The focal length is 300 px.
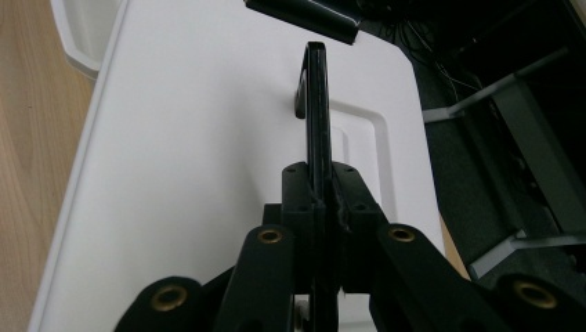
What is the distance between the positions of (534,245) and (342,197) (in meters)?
1.700

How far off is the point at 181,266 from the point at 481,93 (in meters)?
1.582

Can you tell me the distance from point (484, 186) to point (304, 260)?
1.727 meters

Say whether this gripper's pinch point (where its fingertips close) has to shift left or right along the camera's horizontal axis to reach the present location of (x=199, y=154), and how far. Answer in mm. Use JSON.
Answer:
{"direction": "left", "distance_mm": 61}

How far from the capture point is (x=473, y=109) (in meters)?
1.658

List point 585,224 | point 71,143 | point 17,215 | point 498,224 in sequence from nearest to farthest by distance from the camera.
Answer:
point 17,215, point 71,143, point 585,224, point 498,224

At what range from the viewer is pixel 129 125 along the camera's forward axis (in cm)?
15.6

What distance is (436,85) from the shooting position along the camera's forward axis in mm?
1585

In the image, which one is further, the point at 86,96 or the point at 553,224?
the point at 553,224

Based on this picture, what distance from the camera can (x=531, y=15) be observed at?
1396 mm

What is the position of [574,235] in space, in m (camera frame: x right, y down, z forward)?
(1.149, 0.286, 1.219)

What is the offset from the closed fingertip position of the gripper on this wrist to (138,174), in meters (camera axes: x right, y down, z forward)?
(-0.083, -0.002, 0.033)

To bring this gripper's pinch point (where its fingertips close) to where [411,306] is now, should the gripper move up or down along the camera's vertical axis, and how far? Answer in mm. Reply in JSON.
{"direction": "down", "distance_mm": 19}

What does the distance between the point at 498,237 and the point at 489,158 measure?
42.5cm

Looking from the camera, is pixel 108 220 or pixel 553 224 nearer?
pixel 108 220

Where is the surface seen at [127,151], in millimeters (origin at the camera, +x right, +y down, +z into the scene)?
(-81, -7, 147)

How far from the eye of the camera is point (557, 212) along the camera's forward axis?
1.230 m

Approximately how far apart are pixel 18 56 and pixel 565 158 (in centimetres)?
166.4

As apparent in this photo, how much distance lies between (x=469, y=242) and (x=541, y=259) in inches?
20.82

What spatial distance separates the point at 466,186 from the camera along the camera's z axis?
1.447 m

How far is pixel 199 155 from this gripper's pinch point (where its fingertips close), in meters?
0.085

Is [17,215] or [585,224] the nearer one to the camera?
[17,215]

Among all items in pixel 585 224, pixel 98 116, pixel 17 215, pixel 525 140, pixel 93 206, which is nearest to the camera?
pixel 93 206

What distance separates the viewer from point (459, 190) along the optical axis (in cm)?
141.5

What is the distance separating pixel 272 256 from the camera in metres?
0.063

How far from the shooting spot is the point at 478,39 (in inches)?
63.00

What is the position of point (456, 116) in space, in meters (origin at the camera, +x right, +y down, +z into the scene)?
(0.853, -0.254, 1.553)
